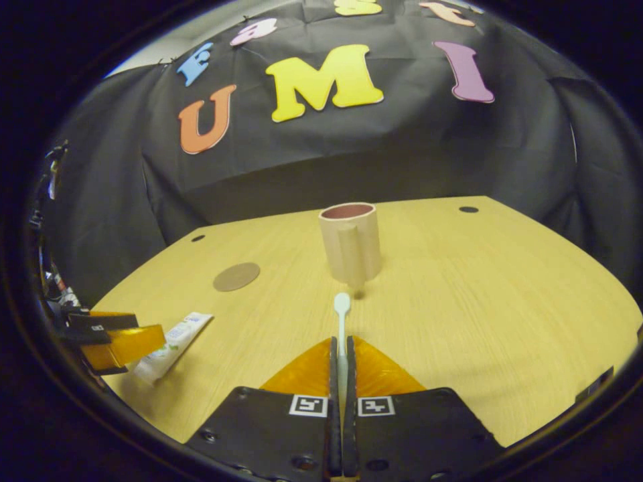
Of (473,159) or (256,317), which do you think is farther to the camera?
(473,159)

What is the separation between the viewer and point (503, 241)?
29.6 cm

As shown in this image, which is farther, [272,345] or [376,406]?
[272,345]

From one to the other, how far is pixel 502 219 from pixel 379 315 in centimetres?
42.7

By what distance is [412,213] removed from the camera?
1.685 ft

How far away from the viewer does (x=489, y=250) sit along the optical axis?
0.28 m

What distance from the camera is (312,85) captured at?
1.662 feet

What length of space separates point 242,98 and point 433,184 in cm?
73.5

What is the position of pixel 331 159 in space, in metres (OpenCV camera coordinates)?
(0.026, -0.277, 0.602)

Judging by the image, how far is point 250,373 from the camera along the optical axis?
17.2 cm

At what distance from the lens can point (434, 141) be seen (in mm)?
504

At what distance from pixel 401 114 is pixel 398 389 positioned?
67.7 cm

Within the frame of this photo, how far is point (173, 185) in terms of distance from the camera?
737 mm

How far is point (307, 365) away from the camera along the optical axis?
10.1 centimetres

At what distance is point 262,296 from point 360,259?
0.16 meters

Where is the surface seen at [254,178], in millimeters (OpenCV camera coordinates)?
(-226, -235, 666)

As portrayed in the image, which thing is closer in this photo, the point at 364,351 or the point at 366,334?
the point at 364,351

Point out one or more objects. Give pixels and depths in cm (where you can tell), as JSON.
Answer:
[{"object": "toothbrush", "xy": [341, 314]}, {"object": "counter", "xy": [485, 300], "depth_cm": 19.2}, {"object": "handled cup", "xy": [351, 242], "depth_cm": 23.9}]
